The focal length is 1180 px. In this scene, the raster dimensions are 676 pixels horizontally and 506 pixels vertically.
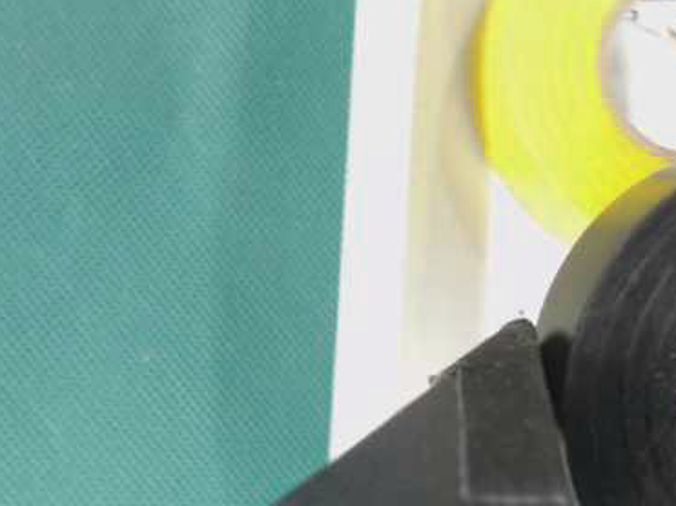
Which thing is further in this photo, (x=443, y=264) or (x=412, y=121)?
(x=443, y=264)

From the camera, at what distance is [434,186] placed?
0.239 meters

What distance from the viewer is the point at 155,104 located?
22.8cm

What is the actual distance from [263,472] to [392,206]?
6.3 cm

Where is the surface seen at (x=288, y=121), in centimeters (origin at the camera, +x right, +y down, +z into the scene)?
(-1.0, -2.6, 23.5)

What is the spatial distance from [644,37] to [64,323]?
12.5 cm

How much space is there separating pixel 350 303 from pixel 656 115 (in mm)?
86

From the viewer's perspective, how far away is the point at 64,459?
0.705 feet

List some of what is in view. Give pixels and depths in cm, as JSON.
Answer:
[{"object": "black tape", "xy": [644, 394], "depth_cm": 15.2}, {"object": "yellow roll", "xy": [562, 68], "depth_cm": 22.7}]

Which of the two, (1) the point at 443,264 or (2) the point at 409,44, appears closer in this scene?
(2) the point at 409,44

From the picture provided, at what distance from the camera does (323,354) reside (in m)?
0.231

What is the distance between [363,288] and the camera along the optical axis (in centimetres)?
19.1

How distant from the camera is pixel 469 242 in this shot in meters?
0.241

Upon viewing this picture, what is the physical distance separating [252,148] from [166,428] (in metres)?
0.056

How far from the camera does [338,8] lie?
0.790 feet

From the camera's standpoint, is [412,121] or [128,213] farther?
[128,213]

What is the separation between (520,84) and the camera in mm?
226

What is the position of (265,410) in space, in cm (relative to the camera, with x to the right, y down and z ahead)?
(-1.4, 3.0, 22.6)
